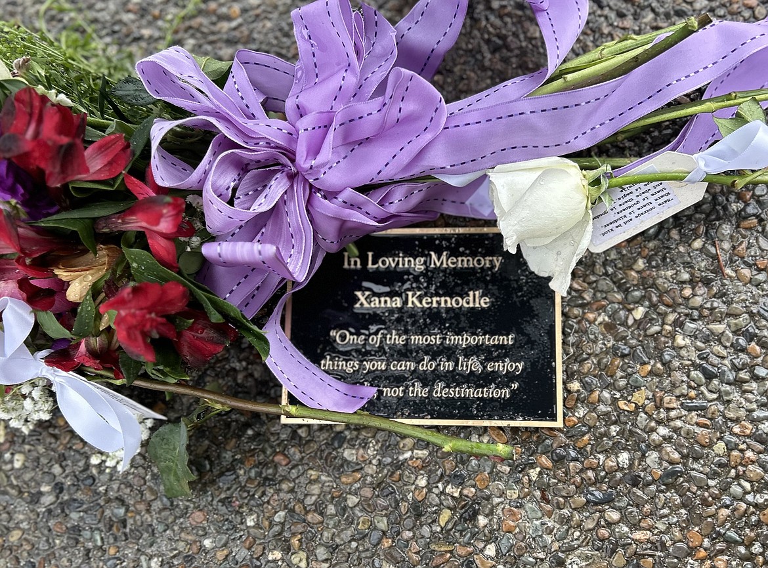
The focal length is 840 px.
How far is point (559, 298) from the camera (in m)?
0.478
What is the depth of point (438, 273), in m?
0.487
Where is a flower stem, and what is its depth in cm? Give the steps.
Location: (337, 418)
Endpoints: (134, 382), (512, 452)
Size in pixels = sqrt((512 - 134)^2 + (452 - 382)^2) = 384 px
Real size ≈ 20.5 cm
Distance from the camera = focal length * real size / size in pixels = 840 * 20.5 / 384 = 44.8 cm
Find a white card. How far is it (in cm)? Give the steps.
Location: (644, 201)
Endpoints: (589, 246), (695, 164)
Size in pixels = sqrt((695 - 589)^2 + (246 - 164)^2) = 134 px
Real size ≈ 7.2 cm
Distance from the camera = focal length * real size / size in pixels = 840 * 7.2 / 134 = 45.1 cm
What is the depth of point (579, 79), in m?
0.441
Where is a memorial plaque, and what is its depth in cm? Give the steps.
Location: (435, 329)
Endpoints: (293, 294), (560, 359)
Size in pixels = sqrt((560 - 293)^2 + (359 - 294)^2) = 275 px
Real size ≈ 15.8 cm
Distance from the camera = focal length * real size / size in pixels = 840 * 15.8 / 275 = 48.3 cm
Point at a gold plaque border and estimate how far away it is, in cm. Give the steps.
Location: (455, 423)
Endpoints: (285, 330), (561, 361)
Size in pixels = sqrt((561 - 285)^2 + (361 - 330)^2) = 278 px
Real size ≈ 15.6 cm
Distance from the camera = focal length * real size / size in pixels = 840 * 15.6 / 278 = 47.1 cm
